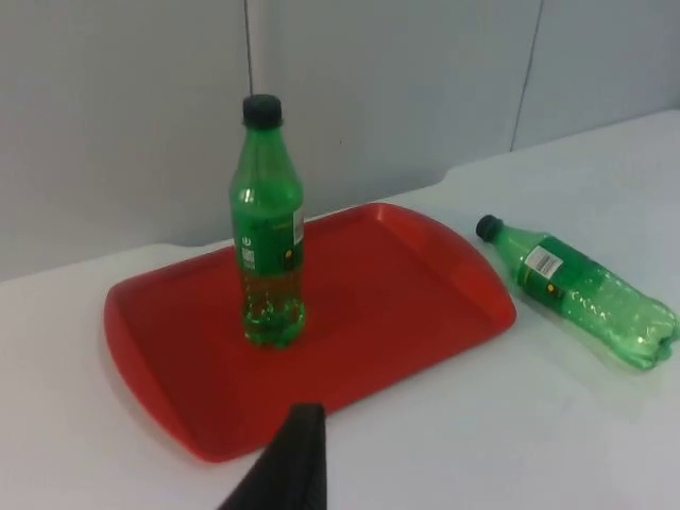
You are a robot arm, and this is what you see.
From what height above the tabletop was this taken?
About 0.446 m.
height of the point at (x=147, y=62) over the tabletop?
About 0.211 m.
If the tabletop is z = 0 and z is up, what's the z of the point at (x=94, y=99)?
About 0.182 m.
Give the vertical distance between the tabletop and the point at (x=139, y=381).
About 0.030 m.
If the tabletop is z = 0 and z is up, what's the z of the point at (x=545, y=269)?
About 0.051 m.
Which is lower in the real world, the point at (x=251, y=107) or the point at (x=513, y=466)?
The point at (x=513, y=466).
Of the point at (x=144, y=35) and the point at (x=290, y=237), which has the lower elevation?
The point at (x=290, y=237).
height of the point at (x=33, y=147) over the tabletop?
About 0.144 m.
